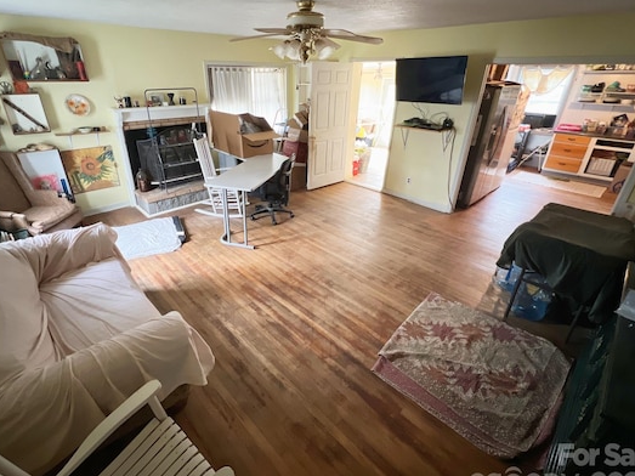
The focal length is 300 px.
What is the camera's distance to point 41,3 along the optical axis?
228 cm

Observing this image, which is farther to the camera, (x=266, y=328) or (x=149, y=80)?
(x=149, y=80)

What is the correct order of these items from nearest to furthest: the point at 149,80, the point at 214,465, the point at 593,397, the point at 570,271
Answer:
the point at 593,397
the point at 214,465
the point at 570,271
the point at 149,80

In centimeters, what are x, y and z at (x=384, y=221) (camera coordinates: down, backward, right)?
(-24, -419, 88)

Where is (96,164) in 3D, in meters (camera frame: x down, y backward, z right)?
(-0.99, -3.77, -2.96)

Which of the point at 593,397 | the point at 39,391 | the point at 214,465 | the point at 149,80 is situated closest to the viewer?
the point at 39,391

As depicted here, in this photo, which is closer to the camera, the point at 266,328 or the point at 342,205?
the point at 266,328

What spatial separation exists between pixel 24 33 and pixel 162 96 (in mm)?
1453

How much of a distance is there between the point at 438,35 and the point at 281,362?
4130 mm

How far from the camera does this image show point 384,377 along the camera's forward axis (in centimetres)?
211

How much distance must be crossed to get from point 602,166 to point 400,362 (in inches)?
238

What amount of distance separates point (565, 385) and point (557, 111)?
6.24 meters

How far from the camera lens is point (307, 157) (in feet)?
16.1

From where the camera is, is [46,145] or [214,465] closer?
[214,465]

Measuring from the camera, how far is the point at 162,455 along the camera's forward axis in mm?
1255

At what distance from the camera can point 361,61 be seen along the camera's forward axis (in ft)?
15.0

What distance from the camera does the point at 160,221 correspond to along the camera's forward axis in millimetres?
3832

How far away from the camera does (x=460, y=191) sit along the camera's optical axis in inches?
180

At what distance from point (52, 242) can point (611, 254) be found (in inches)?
147

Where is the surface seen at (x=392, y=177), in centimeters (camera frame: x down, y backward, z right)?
(-98, -491, 118)

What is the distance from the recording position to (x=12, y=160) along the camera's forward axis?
3055mm

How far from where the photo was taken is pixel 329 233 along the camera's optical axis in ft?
12.6

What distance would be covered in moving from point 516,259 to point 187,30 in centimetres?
460
